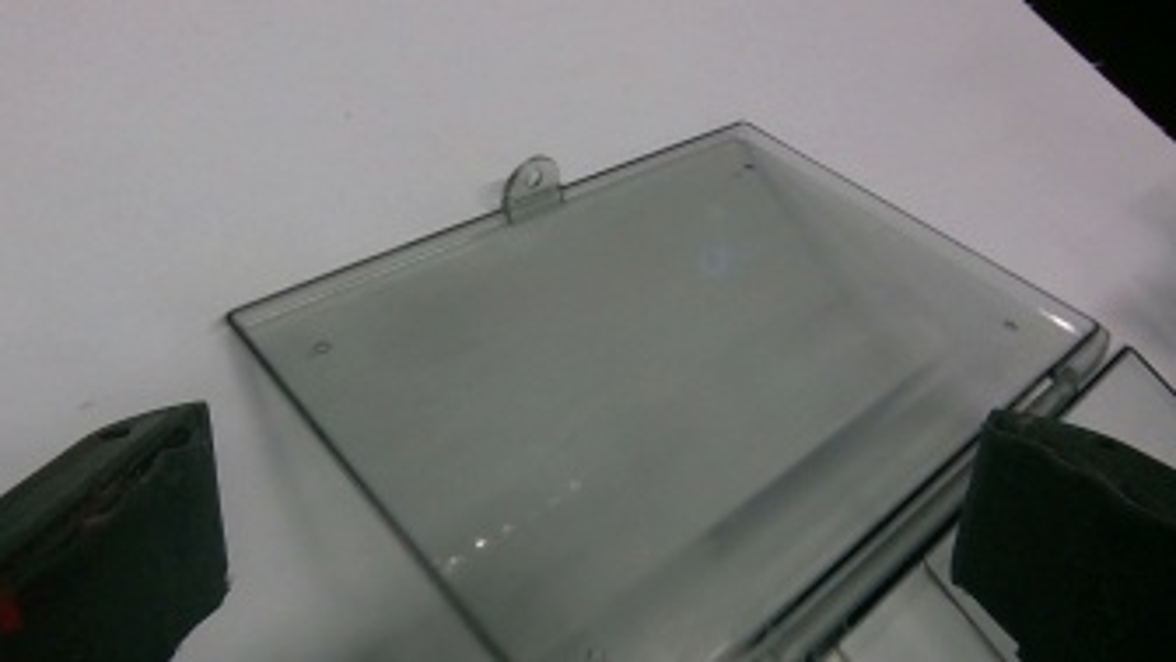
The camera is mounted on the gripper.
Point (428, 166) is 0 cm above the tabletop.
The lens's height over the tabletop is 15 cm.
